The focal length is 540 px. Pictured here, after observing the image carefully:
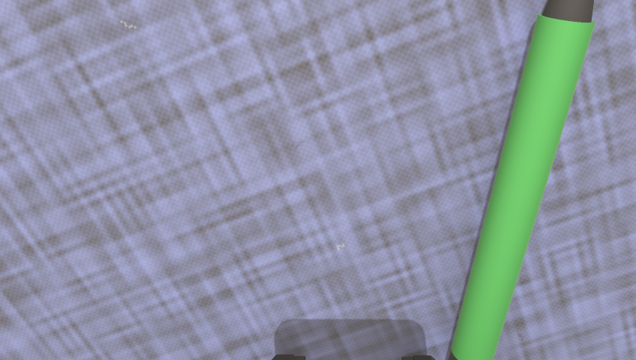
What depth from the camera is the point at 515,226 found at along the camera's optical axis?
98 millimetres

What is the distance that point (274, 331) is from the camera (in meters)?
0.117

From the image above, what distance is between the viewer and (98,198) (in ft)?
0.337

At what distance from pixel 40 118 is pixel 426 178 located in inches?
2.79

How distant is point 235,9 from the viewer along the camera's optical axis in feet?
0.293

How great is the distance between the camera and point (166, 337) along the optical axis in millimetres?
117

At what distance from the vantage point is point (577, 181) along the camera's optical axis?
4.11 inches

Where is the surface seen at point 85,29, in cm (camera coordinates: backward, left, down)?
(-9.0, 3.9, -2.5)

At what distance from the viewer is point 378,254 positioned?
0.110 m

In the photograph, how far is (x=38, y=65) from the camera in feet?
0.302

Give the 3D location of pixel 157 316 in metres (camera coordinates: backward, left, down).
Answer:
(-0.114, 0.034, 0.029)

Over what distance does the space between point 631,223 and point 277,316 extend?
0.245 feet

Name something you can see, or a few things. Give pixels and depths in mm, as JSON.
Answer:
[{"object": "pen", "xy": [523, 172], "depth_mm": 94}]
